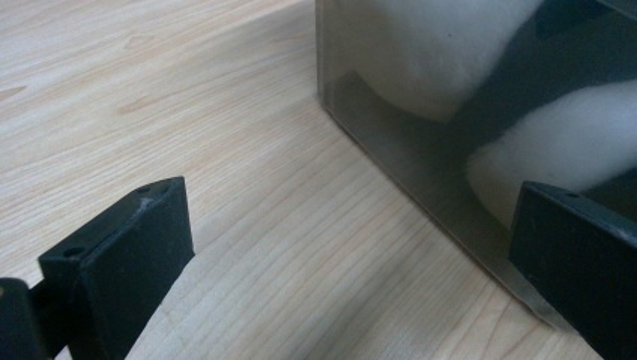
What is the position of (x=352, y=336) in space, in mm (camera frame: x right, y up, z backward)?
(14, -67, -139)

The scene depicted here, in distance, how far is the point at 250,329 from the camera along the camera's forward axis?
13.7 centimetres

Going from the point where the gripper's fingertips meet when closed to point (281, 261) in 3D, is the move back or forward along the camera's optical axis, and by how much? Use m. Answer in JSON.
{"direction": "forward", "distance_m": 0.042}

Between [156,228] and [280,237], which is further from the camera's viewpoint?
[280,237]

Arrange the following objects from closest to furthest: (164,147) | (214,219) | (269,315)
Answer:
(269,315) < (214,219) < (164,147)

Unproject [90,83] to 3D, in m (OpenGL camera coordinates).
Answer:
(-0.145, 0.062, -0.206)

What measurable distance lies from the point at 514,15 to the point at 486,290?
11.8 centimetres

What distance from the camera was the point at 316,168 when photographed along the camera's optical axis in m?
0.184

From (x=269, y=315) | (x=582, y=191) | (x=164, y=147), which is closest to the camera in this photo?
(x=582, y=191)

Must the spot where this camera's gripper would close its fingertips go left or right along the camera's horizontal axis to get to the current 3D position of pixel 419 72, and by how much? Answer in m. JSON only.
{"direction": "right", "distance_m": 0.028}

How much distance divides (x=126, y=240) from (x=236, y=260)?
3.55 inches

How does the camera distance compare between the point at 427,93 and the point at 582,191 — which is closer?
the point at 582,191

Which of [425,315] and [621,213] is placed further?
[425,315]

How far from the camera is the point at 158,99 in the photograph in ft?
0.666

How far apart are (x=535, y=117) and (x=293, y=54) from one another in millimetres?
177

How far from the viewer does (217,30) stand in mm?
245

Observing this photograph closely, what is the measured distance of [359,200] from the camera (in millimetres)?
175

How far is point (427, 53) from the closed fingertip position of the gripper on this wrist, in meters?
0.054

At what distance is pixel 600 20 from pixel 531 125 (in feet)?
0.106

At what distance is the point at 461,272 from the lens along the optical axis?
0.158 m

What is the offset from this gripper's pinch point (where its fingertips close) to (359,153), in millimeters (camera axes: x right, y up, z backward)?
(14, 18, -80)

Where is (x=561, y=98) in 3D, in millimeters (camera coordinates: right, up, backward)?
(65, 22, -87)

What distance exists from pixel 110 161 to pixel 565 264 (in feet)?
0.657

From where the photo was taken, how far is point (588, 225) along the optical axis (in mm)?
68

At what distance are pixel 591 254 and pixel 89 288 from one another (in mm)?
98

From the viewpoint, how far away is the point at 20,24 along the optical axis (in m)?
0.231

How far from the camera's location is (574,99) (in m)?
0.081
